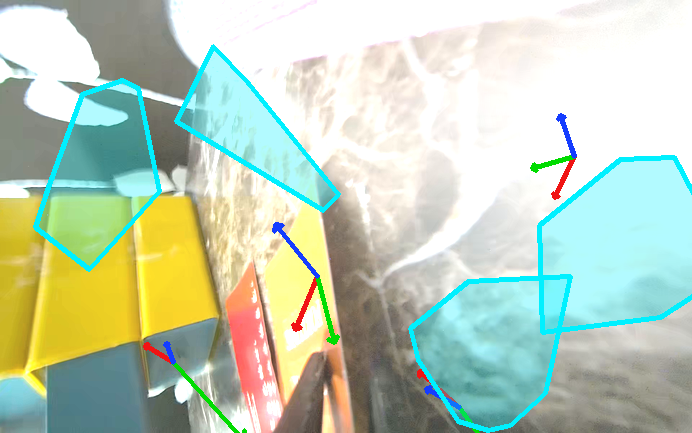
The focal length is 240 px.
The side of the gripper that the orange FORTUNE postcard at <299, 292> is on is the left.
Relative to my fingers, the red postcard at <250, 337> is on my left.
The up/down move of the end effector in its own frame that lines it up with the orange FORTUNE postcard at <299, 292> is 0.5 centimeters up.
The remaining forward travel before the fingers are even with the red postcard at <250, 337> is 8.7 centimeters.
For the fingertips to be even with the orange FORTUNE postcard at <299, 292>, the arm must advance 3.1 centimeters.
